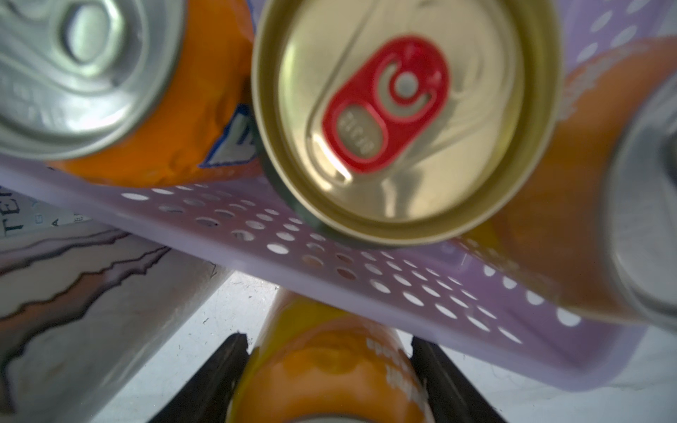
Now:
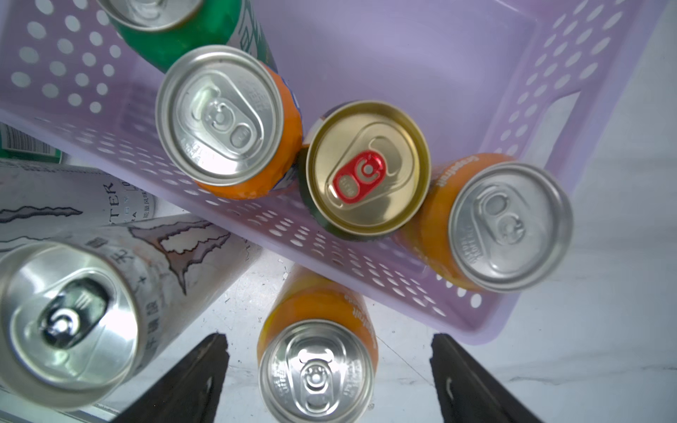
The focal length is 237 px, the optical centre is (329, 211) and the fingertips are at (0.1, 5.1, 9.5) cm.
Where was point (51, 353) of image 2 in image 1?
out of view
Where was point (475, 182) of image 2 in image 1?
[667, 100]
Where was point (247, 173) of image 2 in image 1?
[125, 120]
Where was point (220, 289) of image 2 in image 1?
[153, 341]
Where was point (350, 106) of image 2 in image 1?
out of view
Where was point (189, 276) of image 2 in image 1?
[34, 360]
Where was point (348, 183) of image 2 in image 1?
[359, 124]
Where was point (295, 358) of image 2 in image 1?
out of view
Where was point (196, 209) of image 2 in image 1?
[95, 211]
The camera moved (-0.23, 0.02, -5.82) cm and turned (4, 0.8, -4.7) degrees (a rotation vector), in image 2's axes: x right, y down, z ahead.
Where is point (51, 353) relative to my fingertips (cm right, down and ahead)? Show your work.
Match in image 1: out of view, so can't triangulate
Depth by eye ~ 7.9 cm
Right of the camera ~ -9.3 cm
Down from the camera ~ 4.4 cm
From the fingertips = (right, down, depth) - fingertips = (-9.3, 4.4, 7.9) - (0.1, 5.1, 9.5) = (-9.4, -0.7, -1.6) cm
Between the fingers? no
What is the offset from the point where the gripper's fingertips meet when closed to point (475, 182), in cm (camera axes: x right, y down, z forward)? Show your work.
Match in image 1: (667, 100)
Lens distortion: small
Corrected for the turn = (667, 100) rotated by (-4, -0.8, 4.7) degrees = (656, 148)
Parallax in x = 656 - 475 = 181 px
Pixels from centre = 656 - 329 = 327 px
Depth = (focal length * move right - pixels from centre * move ahead) / parallax = (237 * (-0.23) - 327 * (-5.82)) / 181 = (-54.51 - (-1903.14)) / 181 = 1848.63 / 181 = 10.2 cm
Right of the camera = (x - centre x) * depth / focal length = (475 - 329) * 10.2 / 237 = 6.3 cm
Down from the camera = (y - centre y) * depth / focal length = (182 - 211) * 10.2 / 237 = -1.2 cm
From the fingertips = (right, down, depth) - fingertips = (6.3, -1.2, 10.2) - (0.1, 5.1, 9.5) = (6.2, -6.3, 0.7) cm
Between the fingers? no
